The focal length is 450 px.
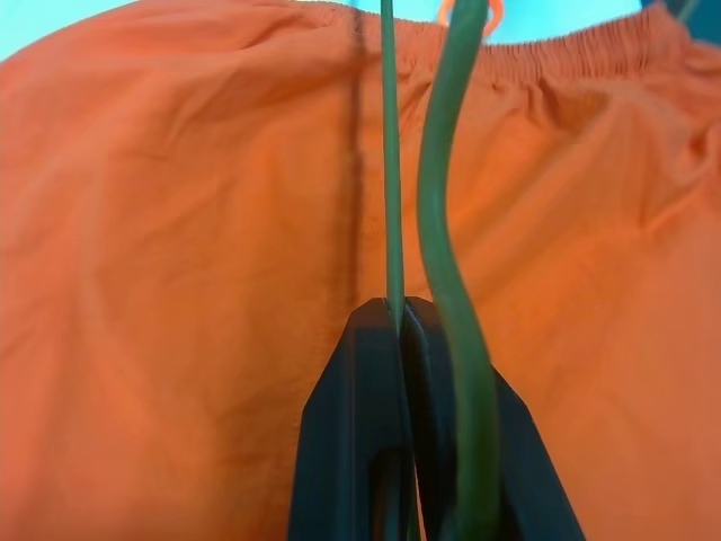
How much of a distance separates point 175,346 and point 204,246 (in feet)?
0.121

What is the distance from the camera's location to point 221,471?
0.127 m

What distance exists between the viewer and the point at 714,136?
17.9cm

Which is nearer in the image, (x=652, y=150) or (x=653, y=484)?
(x=653, y=484)

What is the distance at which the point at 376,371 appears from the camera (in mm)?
68

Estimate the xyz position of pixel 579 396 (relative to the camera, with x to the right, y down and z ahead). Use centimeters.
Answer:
(7.0, 3.9, 14.0)

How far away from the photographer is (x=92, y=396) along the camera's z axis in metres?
0.137

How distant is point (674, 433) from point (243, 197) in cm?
16.4

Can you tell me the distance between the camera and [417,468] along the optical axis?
0.067m

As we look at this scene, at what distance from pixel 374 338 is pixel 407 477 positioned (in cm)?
2.2

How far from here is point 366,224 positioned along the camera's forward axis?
165 mm

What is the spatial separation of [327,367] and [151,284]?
0.104 m

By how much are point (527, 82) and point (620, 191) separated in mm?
66

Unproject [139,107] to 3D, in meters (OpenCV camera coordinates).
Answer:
(-0.079, -0.059, 0.156)

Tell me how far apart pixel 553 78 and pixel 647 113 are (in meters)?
0.042

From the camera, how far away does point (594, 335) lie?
14.9cm

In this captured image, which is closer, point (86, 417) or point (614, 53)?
point (86, 417)

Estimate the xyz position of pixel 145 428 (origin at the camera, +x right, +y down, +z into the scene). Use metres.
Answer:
(-0.065, 0.047, 0.133)

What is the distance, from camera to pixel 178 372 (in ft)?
0.457

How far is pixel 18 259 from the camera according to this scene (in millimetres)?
146
